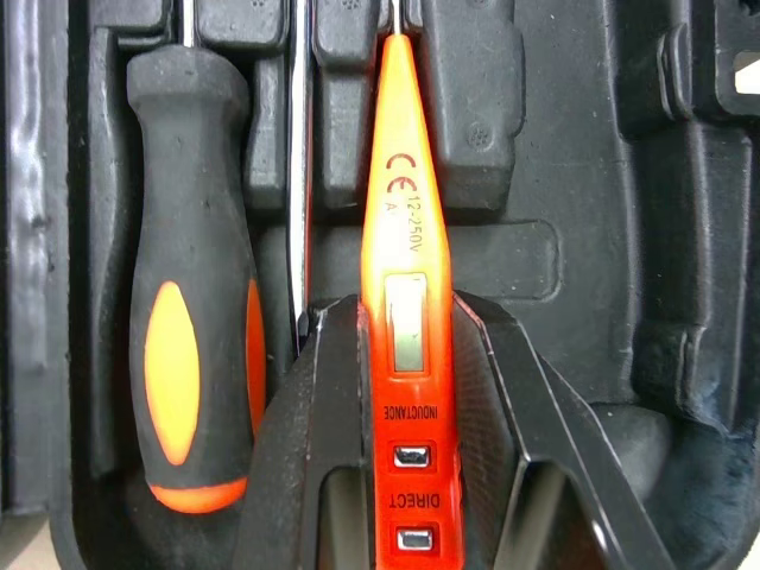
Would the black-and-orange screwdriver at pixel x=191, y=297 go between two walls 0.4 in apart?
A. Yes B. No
B.
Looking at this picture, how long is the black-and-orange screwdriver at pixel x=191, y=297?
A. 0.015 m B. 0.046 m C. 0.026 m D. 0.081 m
D.
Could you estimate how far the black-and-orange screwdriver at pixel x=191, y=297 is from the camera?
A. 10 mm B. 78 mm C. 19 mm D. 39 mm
B.
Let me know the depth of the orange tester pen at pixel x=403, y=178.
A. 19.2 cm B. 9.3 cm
B.
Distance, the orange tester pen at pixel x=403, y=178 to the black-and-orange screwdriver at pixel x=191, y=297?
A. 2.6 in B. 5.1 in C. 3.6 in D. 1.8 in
D.
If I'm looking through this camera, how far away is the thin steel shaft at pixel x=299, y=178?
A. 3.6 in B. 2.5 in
A.
